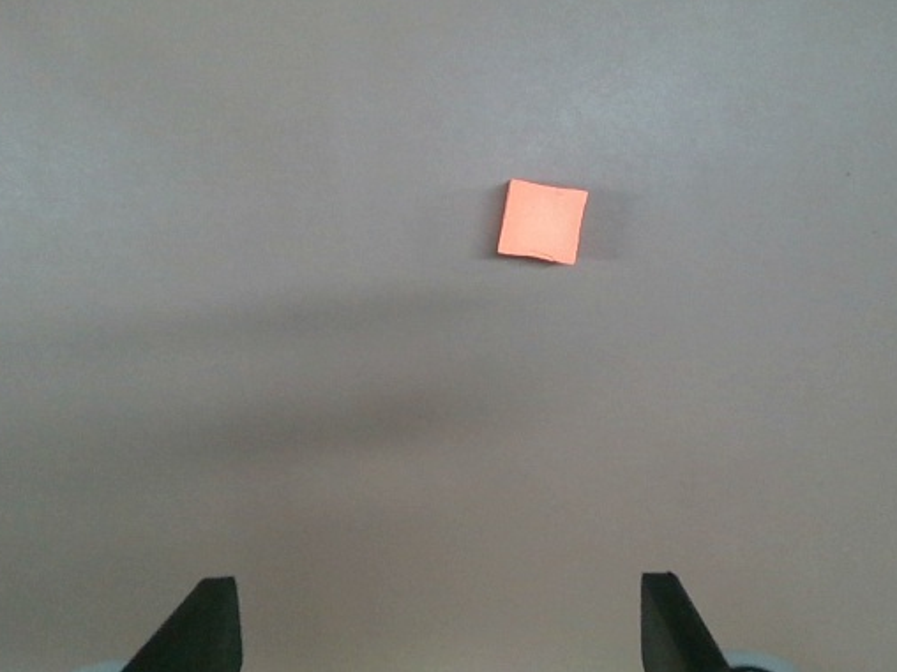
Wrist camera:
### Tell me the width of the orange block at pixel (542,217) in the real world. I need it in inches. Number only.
2.6

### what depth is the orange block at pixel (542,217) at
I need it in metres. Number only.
0.584

